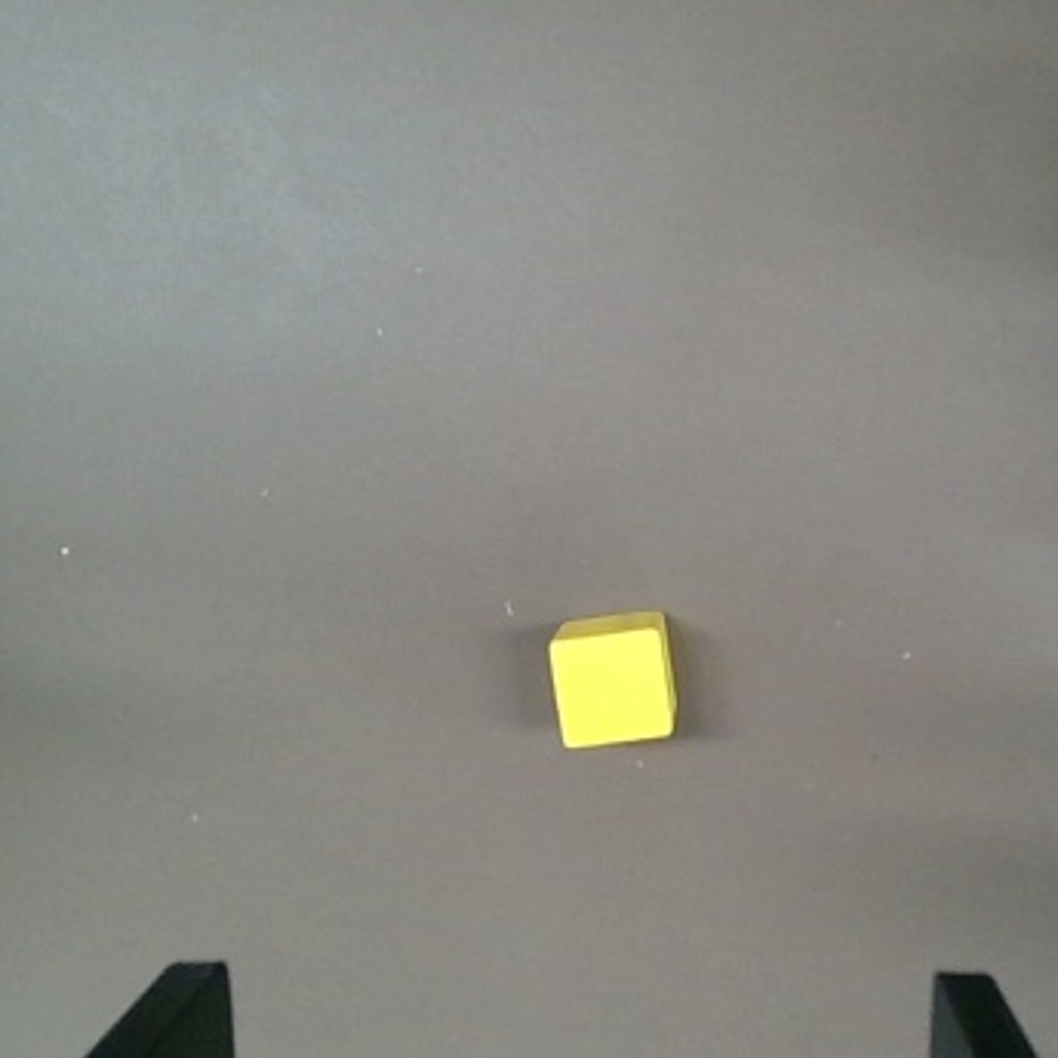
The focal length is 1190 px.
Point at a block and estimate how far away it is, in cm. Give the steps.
Pixel: (613, 681)
Edges: (550, 689), (675, 672)
Apparent size = sqrt((675 - 550)**2 + (689 - 672)**2) = 126 px
Physical size ~ 5.6 cm
Distance = focal length * physical size / apparent size = 1190 * 5.6 / 126 = 52.9 cm
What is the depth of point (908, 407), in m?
0.549
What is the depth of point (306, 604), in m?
0.575
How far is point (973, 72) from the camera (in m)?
0.527
